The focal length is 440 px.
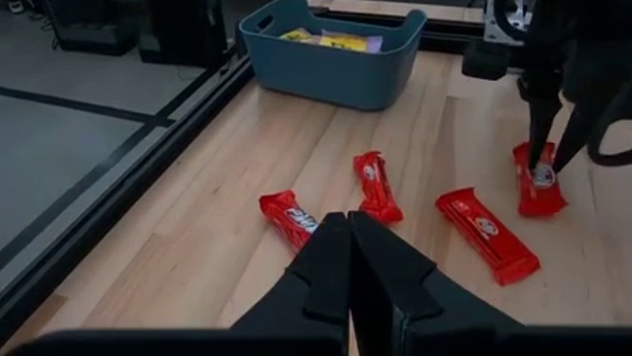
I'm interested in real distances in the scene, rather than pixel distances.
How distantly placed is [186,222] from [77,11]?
2.69 m

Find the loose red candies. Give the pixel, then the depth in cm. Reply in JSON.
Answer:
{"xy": [296, 219], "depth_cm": 35.8}

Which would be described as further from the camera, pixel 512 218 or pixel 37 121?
pixel 37 121

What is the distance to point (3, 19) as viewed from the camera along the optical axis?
3135mm

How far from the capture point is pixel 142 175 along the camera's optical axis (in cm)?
41.0

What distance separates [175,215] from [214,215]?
0.114 ft

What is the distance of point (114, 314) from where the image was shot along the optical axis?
317 mm

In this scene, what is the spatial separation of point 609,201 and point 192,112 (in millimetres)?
411

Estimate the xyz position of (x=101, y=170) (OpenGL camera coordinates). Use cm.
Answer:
(-86.7, 3.0, -175.7)

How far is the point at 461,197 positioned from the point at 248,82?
31.7 cm

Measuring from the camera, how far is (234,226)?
37.9 cm

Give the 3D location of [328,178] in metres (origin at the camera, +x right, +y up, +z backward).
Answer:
(0.012, 0.000, -0.422)

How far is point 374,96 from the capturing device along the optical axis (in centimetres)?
48.8

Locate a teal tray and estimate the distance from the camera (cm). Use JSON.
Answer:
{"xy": [268, 43], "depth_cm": 49.7}

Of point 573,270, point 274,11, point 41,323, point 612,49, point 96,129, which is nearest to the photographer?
point 612,49

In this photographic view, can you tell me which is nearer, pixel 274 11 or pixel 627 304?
pixel 627 304

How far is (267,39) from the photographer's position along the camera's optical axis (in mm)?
494

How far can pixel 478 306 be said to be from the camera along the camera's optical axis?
63 mm

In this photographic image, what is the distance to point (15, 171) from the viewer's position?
176.8cm
